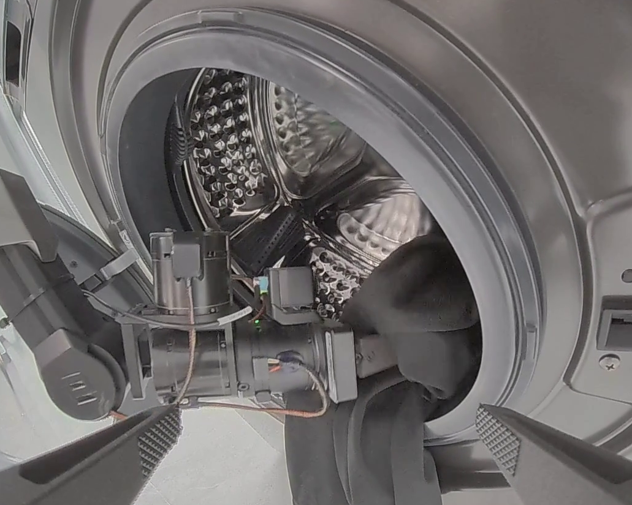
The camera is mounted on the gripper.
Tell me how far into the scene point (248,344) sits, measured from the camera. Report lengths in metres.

0.19 m

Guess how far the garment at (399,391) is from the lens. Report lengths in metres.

0.21 m

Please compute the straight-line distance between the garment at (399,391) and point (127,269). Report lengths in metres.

0.29 m

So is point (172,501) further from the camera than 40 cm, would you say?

Yes

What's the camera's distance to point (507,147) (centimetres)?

8 cm

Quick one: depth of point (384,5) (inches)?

3 in

